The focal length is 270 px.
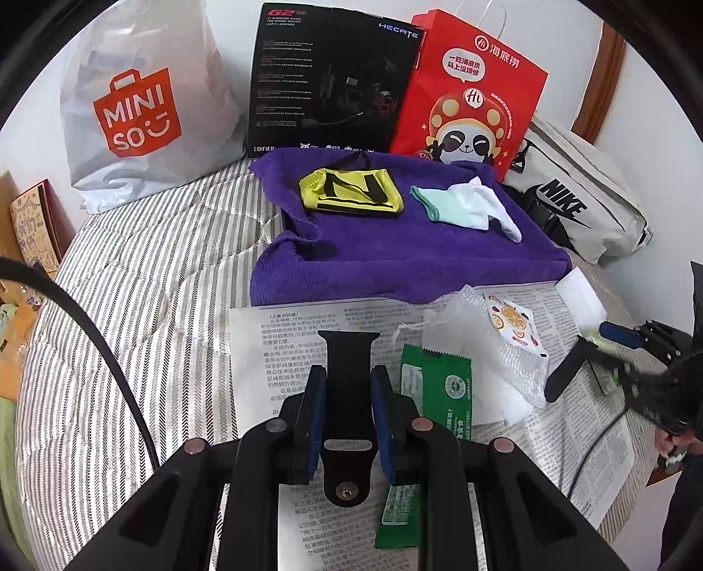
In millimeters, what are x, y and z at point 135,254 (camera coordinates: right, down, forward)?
(-196, -47, 190)

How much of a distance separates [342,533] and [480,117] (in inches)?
19.54

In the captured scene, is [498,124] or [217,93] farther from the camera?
[498,124]

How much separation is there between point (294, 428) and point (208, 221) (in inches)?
9.07

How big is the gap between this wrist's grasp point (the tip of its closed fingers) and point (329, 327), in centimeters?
5.3

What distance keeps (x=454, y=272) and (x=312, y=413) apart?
0.16 meters

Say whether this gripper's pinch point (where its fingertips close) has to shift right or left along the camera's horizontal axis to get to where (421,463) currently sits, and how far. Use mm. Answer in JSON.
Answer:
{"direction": "right", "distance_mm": 21}

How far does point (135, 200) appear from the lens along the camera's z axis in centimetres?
23.4

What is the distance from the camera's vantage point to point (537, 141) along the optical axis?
32.4 cm

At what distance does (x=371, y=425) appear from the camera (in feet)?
0.34

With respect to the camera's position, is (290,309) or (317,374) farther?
(290,309)

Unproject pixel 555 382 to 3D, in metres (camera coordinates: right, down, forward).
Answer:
(0.185, 0.069, 0.180)

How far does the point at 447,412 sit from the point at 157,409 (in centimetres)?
17.6

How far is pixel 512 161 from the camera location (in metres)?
0.37

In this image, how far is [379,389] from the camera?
98mm

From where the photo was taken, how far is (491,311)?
20.6 cm

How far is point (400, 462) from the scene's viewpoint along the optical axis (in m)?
0.07

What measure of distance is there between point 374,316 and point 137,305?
0.18 m

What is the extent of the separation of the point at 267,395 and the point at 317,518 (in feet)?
0.24

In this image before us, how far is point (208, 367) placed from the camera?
149mm

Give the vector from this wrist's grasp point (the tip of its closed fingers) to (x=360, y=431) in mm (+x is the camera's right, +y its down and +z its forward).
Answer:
(6, 18, -27)

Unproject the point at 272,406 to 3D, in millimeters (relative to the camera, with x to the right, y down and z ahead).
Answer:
(-42, 57, 139)

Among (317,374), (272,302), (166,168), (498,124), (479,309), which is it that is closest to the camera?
(317,374)

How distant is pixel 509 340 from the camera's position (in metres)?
0.19

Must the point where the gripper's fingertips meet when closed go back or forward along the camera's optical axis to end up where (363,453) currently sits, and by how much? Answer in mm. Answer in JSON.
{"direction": "back", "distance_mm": 32}

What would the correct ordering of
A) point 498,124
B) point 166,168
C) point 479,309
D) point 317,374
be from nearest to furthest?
1. point 317,374
2. point 479,309
3. point 166,168
4. point 498,124

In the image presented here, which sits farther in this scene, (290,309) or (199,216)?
(199,216)
